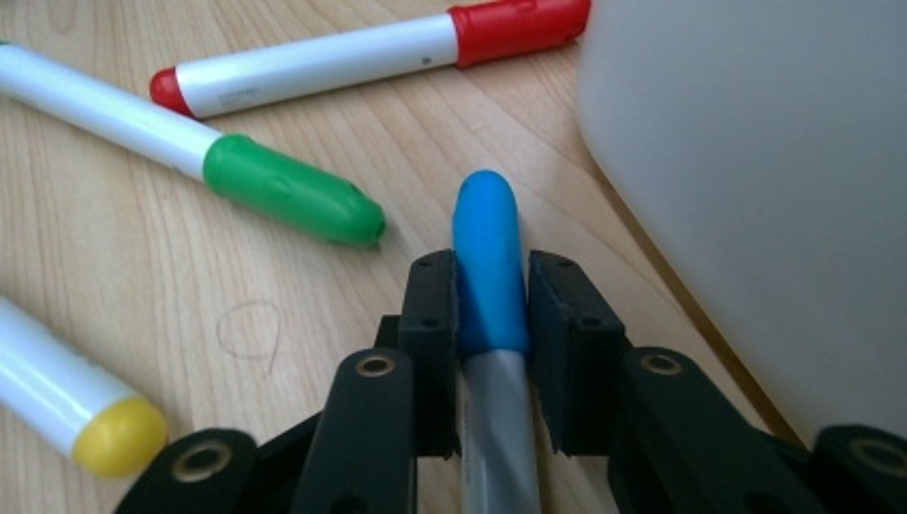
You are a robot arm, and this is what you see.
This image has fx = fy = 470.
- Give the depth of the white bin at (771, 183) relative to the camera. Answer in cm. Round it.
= 7
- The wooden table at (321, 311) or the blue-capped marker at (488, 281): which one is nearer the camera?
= blue-capped marker
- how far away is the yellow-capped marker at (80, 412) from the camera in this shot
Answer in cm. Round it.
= 9
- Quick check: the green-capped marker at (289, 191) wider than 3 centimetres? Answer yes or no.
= no
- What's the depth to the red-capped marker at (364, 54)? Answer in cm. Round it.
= 14
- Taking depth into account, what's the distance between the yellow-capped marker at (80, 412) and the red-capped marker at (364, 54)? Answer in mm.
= 111
